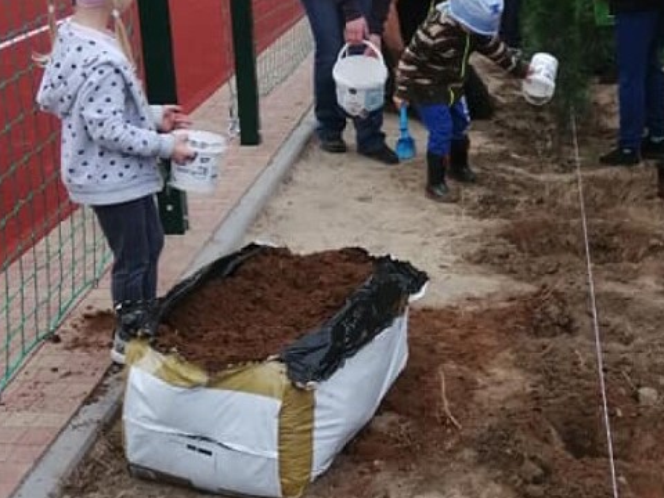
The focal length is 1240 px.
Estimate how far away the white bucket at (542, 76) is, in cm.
564.5
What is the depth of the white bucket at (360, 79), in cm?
637.9
